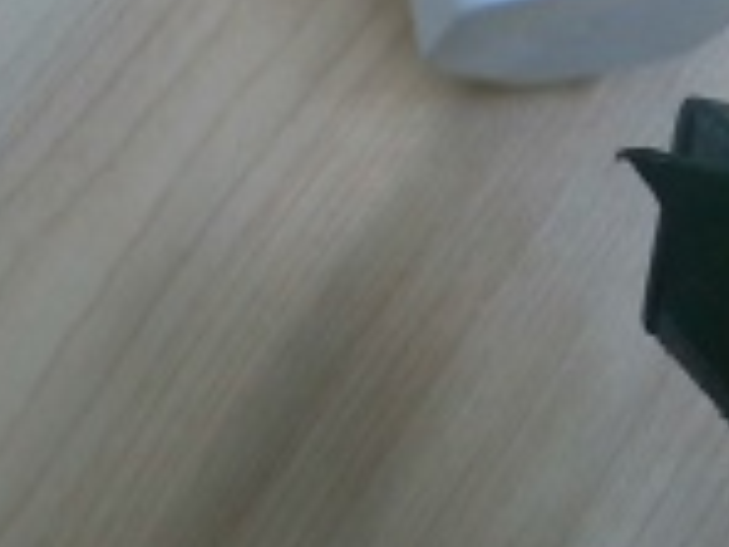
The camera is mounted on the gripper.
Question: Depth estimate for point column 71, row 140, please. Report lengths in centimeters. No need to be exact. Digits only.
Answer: 14

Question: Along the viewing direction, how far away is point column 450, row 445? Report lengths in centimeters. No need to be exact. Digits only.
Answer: 14

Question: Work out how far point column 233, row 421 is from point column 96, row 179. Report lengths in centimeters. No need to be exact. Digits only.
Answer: 4

